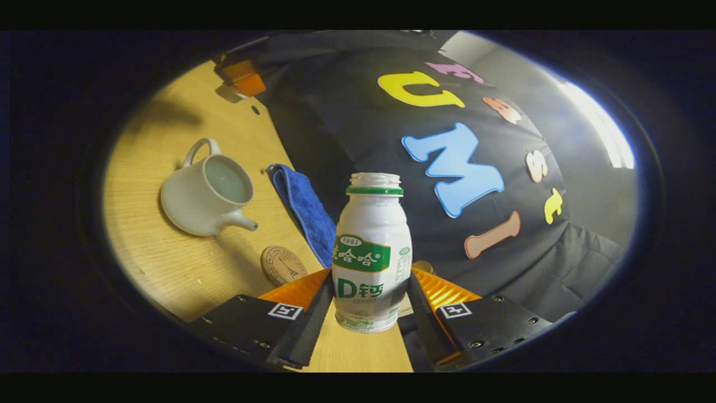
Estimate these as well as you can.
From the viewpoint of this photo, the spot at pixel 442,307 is 70 mm away.
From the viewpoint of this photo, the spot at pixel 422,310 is 85 mm away.
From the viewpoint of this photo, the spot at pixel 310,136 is 488 mm away.
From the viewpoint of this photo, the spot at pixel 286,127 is 483 mm away.
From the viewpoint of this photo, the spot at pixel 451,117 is 440 mm away.
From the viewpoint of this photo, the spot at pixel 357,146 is 494 mm away.
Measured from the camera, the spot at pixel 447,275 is 542 mm away.
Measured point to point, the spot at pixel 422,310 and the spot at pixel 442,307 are 20 mm apart.
